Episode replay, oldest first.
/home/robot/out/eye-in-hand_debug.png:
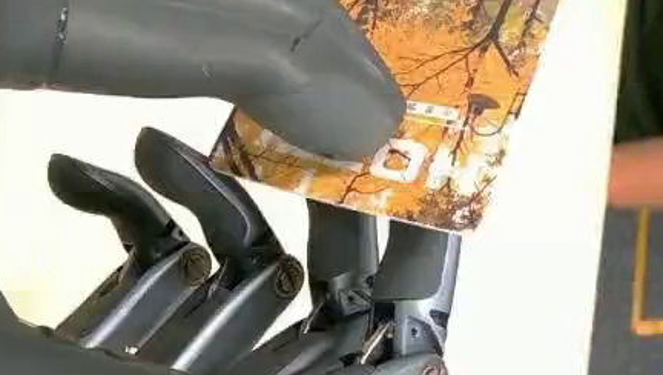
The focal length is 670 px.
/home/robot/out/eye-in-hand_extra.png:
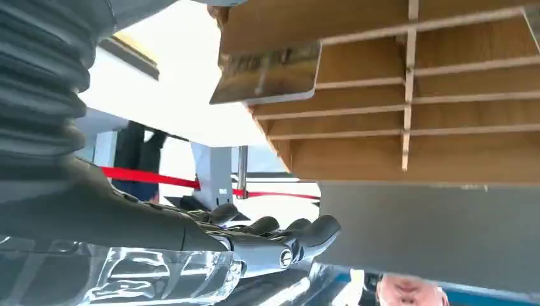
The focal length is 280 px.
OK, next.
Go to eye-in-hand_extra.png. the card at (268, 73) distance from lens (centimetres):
14.2
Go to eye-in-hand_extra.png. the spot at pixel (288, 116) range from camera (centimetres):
19.4
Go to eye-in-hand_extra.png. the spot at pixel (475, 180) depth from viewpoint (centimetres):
20.5
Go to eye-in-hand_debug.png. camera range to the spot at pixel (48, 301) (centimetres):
26.1
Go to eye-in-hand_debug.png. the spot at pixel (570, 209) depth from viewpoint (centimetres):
45.0
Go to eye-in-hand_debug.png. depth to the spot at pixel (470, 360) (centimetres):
38.9
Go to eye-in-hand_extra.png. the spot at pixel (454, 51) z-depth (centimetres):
14.2
